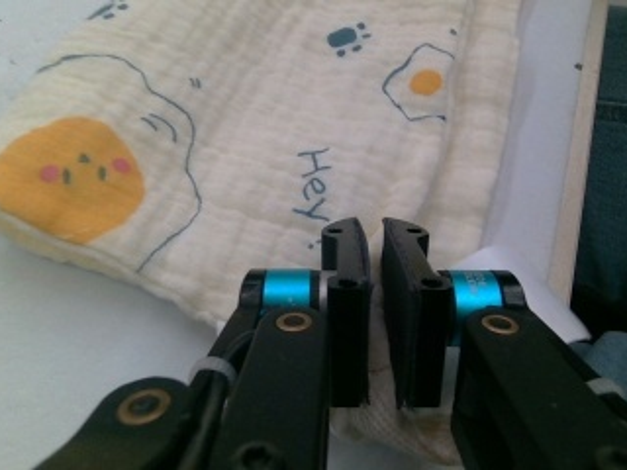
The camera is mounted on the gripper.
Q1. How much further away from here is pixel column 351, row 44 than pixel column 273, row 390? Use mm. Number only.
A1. 108

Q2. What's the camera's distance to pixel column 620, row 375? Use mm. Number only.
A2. 200

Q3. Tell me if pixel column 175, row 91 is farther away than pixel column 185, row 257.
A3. Yes.

